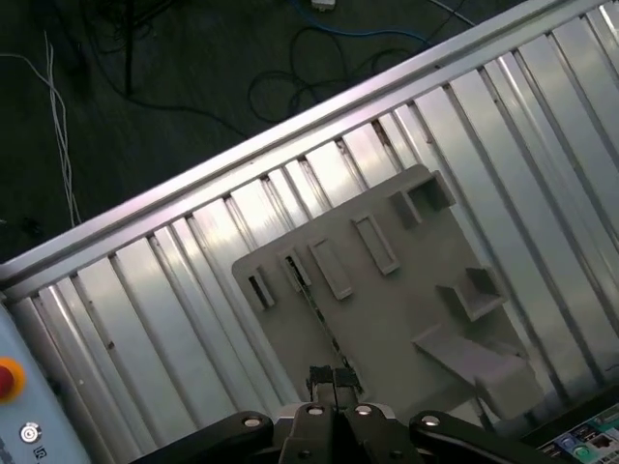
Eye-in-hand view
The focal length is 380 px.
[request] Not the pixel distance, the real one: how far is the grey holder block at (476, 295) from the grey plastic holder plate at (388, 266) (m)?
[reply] 0.09 meters
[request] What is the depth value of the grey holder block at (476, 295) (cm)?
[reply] 35 centimeters
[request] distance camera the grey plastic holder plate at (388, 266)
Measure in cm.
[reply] 35 centimeters
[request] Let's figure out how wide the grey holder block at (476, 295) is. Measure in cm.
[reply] 5 centimeters
